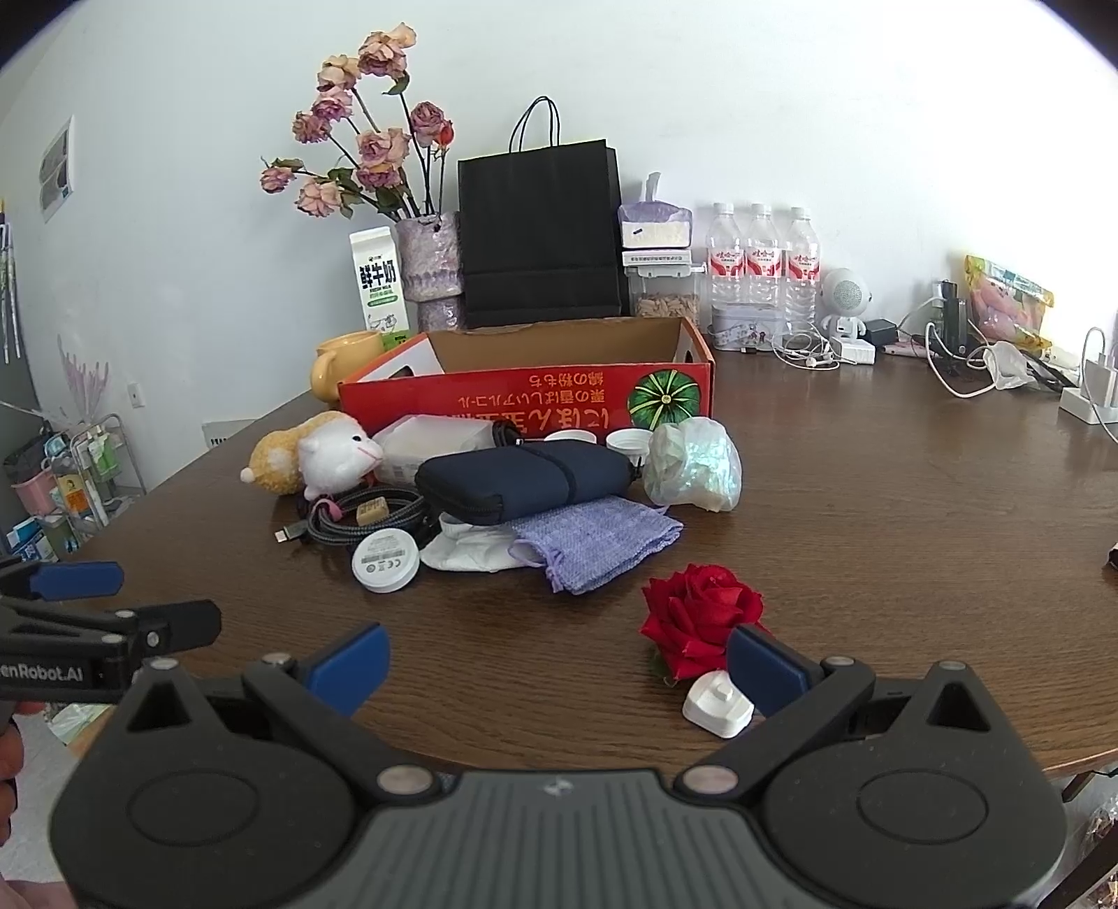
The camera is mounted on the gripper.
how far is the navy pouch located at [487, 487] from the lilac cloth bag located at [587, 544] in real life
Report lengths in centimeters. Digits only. 6.1
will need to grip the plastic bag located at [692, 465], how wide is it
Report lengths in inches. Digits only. 2.3
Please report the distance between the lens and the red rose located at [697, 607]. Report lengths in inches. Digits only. 8.2
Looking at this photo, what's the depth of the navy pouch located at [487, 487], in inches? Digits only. 10.6
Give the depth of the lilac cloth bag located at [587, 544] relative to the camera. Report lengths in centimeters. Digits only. 27.9
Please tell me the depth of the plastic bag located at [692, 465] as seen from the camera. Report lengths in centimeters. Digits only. 30.0
